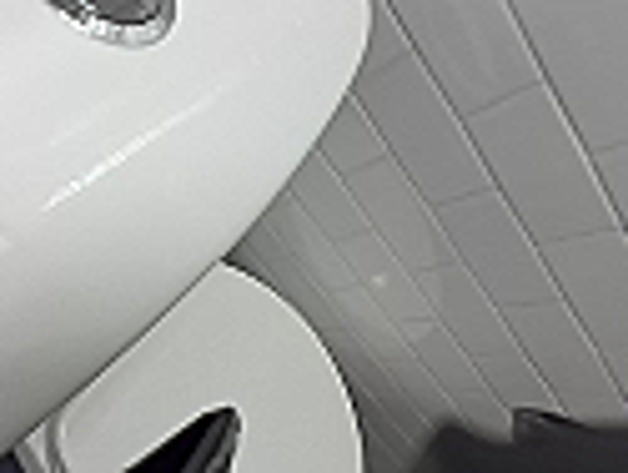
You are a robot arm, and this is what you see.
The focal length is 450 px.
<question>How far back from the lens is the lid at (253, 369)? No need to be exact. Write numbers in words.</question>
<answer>sixty-one centimetres</answer>
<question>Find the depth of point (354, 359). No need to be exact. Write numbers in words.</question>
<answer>seventy-six centimetres</answer>
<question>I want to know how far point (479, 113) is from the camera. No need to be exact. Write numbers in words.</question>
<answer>forty-one centimetres</answer>
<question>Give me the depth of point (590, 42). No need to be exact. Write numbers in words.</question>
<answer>thirty-four centimetres</answer>
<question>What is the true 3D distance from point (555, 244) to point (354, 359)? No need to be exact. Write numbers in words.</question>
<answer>forty-one centimetres</answer>
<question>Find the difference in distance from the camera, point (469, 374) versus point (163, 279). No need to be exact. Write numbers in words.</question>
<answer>forty-six centimetres</answer>
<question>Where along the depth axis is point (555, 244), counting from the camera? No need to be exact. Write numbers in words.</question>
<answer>forty-five centimetres</answer>
